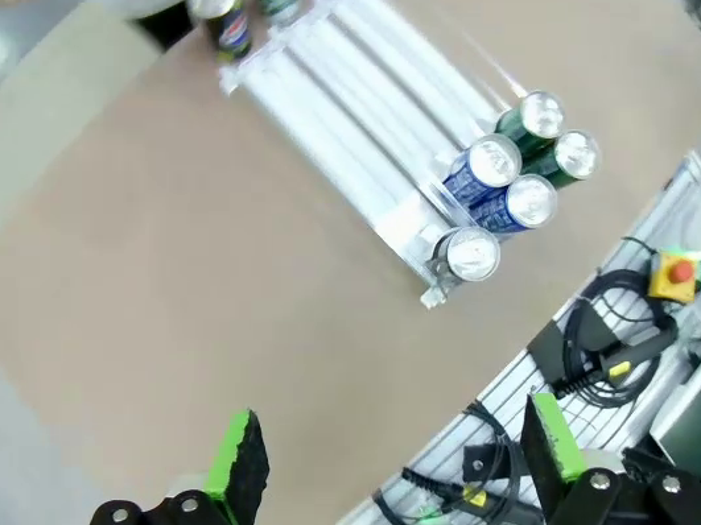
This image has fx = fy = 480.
So how far away from us is the spot at column 494, row 227 in this picture? A rough figure will do.
495 millimeters
Camera distance of the spot at column 11, row 367? A rough figure will do.
534 millimeters
Is there an emergency-stop button in this image? Yes or no?
yes
